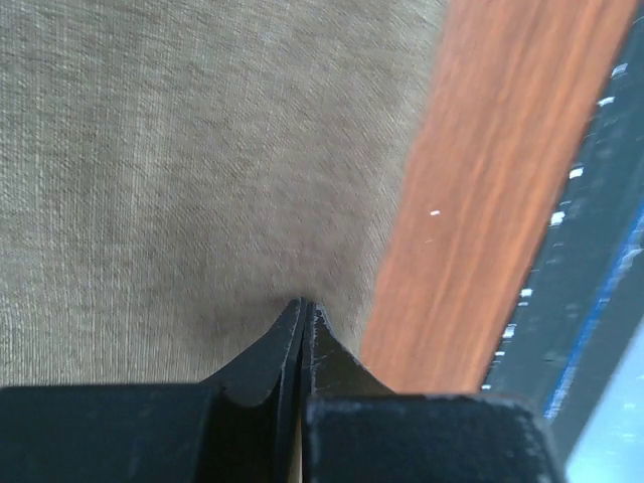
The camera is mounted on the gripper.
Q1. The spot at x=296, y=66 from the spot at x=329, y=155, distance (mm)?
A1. approx 31 millimetres

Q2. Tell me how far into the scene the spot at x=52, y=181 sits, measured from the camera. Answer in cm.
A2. The camera is 11 centimetres from the spot at x=52, y=181.

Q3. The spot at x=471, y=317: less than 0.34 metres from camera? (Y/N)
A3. Y.

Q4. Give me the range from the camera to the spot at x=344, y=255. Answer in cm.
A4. That's 16 centimetres.

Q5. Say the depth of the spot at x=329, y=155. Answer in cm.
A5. Around 14 centimetres.

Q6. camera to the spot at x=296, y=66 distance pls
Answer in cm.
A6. 13 centimetres from the camera.

